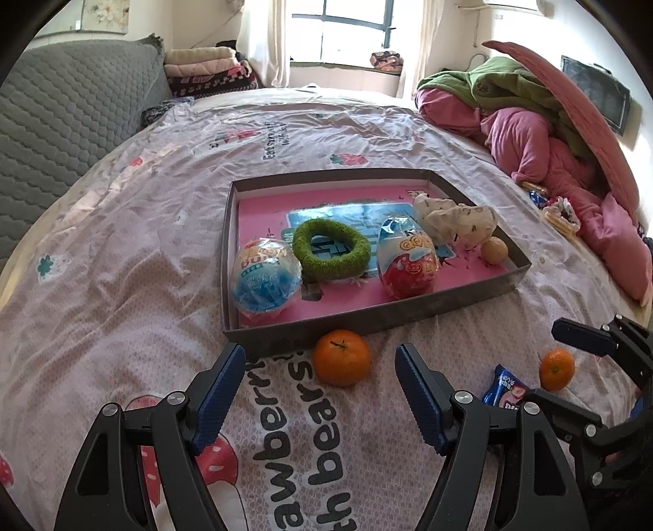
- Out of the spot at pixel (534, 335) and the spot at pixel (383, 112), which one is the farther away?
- That would be the spot at pixel (383, 112).
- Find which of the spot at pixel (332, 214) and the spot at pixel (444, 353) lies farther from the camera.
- The spot at pixel (332, 214) lies farther out.
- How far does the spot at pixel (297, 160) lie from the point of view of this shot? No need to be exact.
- Looks like 41 cm.
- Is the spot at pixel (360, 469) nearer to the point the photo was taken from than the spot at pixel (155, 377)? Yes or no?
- Yes
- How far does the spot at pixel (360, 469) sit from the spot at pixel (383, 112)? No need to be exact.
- They're about 96 cm apart.
